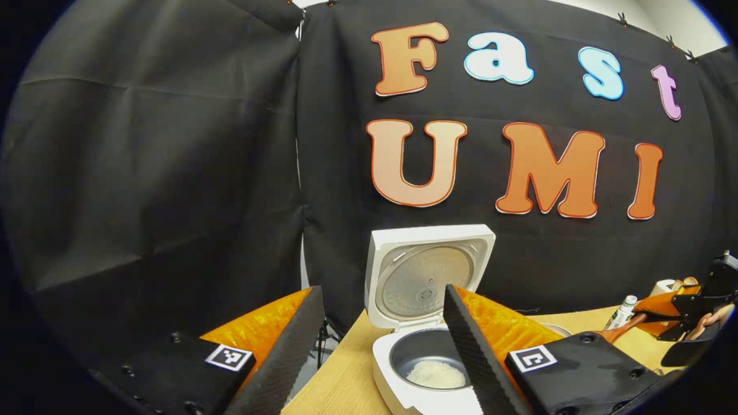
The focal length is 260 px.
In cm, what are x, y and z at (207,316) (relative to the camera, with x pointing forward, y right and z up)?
(54.3, -44.0, -34.7)

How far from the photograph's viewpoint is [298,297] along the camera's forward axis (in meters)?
0.14

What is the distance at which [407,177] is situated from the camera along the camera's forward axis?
0.80 metres

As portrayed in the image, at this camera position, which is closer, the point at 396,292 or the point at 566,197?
the point at 396,292

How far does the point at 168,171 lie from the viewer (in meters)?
0.45

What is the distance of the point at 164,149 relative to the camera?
0.43 metres

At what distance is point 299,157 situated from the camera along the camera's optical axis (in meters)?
0.93

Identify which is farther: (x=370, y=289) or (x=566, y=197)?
(x=566, y=197)

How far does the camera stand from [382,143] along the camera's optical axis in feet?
2.67

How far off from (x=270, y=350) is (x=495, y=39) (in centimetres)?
96.5

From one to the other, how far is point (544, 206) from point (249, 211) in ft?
2.85

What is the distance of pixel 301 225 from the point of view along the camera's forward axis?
0.97 meters

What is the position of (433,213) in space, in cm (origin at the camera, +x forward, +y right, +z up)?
(77.9, 19.9, -2.3)

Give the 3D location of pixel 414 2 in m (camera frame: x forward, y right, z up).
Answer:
(0.667, 0.161, 0.873)

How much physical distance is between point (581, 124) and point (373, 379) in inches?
38.53

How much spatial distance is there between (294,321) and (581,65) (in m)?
1.00

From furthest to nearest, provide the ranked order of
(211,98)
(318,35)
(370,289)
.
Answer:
(318,35), (211,98), (370,289)

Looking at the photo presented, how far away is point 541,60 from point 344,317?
4.416ft

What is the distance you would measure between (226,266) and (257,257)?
12.9cm

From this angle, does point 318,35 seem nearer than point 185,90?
No

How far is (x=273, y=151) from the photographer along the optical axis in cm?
80.1

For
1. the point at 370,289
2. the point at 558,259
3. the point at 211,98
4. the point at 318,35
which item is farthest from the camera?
the point at 318,35

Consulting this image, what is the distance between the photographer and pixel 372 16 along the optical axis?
73.9cm
